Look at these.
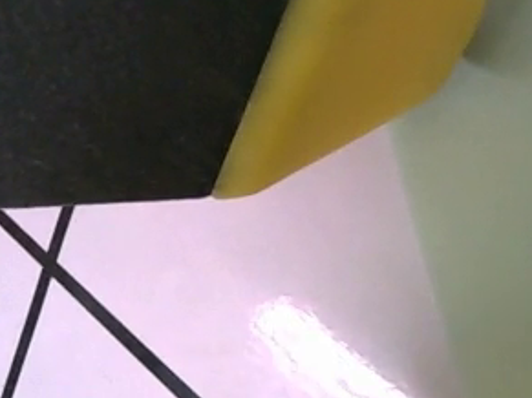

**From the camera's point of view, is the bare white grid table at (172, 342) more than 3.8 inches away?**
yes

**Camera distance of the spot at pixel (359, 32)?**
The z-distance from the camera to the spot at pixel (359, 32) is 2.8 inches.

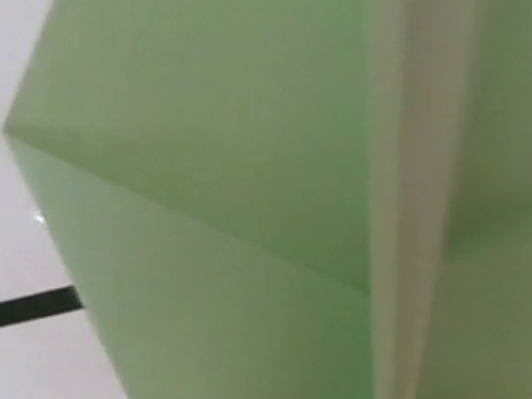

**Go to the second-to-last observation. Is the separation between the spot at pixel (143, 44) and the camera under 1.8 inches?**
no

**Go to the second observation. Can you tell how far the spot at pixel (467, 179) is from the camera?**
The distance between the lens and the spot at pixel (467, 179) is 3.9 inches.

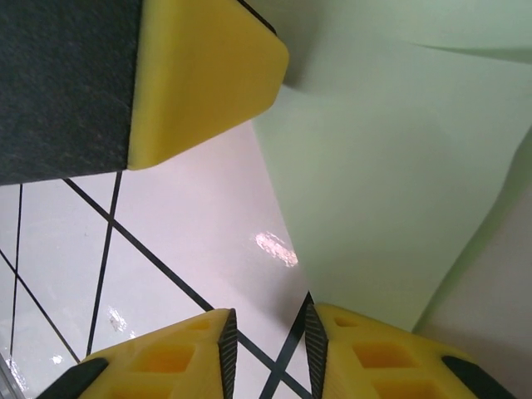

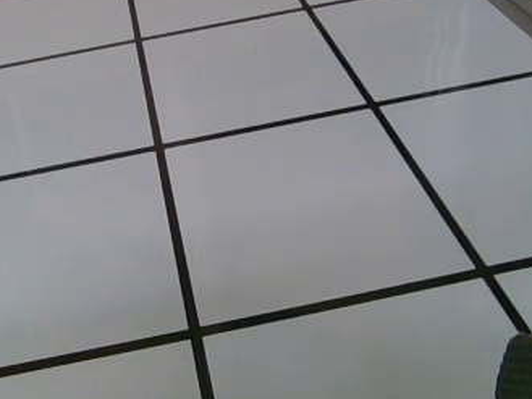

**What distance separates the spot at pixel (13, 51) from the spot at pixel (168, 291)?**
From the spot at pixel (13, 51) to the spot at pixel (168, 291) it is 8.2 inches.

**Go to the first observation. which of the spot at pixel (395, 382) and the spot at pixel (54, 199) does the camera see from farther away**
Comparing how far the spot at pixel (395, 382) and the spot at pixel (54, 199) are from the camera, the farther is the spot at pixel (395, 382).

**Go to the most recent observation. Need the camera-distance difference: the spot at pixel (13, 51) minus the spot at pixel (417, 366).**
Depth-wise, the spot at pixel (13, 51) exceeds the spot at pixel (417, 366) by 5.9 inches.

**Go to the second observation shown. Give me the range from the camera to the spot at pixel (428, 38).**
The distance from the camera to the spot at pixel (428, 38) is 3.9 inches.

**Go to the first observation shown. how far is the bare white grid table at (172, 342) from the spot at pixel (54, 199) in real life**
The segment joining the spot at pixel (54, 199) and the bare white grid table at (172, 342) has a length of 3.0 inches.

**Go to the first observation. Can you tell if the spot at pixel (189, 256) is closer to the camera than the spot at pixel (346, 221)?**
no

